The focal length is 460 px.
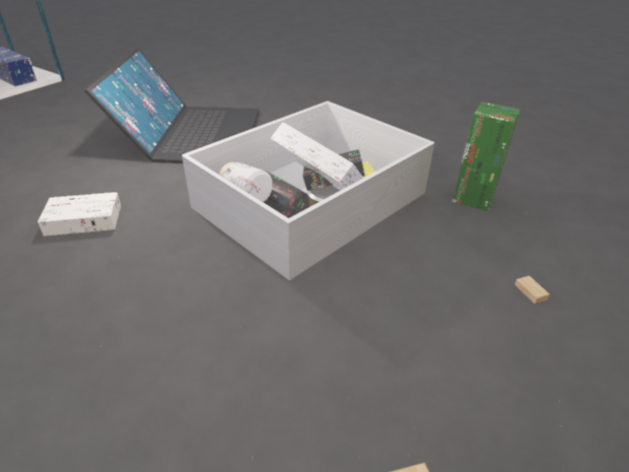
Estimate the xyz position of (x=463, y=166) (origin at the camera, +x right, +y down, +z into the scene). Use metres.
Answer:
(0.298, -0.139, 0.917)

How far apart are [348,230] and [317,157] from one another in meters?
0.15

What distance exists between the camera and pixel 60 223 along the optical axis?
2.760ft

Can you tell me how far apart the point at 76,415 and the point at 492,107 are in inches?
33.64

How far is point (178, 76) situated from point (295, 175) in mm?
790

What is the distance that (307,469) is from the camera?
0.52m

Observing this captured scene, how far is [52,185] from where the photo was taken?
3.257 ft

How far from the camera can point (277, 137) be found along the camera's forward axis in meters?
0.91

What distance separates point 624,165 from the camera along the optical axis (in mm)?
1111

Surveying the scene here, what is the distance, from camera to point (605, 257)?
83.5 cm

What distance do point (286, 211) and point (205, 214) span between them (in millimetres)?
172

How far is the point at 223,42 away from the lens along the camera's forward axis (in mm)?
1910

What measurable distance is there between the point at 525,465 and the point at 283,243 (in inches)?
17.15

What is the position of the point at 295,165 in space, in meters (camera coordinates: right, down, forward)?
(-0.045, -0.166, 1.075)

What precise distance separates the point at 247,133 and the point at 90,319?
468mm

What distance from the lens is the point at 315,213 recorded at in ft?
2.41

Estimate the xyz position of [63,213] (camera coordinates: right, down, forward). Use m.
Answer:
(-0.473, -0.043, 0.852)

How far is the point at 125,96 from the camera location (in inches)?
42.65
